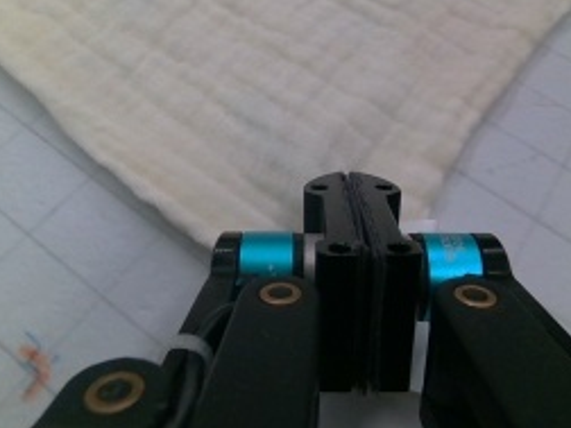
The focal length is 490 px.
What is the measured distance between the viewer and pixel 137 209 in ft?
0.39

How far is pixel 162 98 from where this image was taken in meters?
0.13

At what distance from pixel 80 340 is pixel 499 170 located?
11.0 cm

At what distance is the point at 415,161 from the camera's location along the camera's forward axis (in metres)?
0.13

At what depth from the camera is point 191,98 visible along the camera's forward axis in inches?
5.28

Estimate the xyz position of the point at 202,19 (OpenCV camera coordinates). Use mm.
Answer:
(-25, -59, 147)

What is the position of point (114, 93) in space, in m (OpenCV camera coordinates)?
(-0.046, -0.033, 0.134)

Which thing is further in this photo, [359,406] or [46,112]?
[46,112]

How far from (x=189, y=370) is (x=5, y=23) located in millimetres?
129

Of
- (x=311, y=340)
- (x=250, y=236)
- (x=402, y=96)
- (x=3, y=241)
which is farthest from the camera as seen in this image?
(x=402, y=96)

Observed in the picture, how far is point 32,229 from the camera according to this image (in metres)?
0.12

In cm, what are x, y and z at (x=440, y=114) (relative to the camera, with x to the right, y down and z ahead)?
(4.4, -2.8, 13.7)

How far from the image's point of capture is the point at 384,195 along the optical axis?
93 millimetres

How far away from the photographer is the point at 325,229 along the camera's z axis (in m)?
0.09

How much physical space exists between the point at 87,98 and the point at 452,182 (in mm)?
100

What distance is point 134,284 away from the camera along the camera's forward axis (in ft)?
0.37

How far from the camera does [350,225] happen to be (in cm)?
8.4

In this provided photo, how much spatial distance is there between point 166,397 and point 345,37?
121mm

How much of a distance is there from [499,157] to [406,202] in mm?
31

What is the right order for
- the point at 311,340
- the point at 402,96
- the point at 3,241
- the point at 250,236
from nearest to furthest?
the point at 311,340 < the point at 250,236 < the point at 3,241 < the point at 402,96

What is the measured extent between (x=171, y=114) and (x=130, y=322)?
5.5 cm

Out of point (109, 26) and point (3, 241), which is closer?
point (3, 241)

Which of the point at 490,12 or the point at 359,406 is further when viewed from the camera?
the point at 490,12
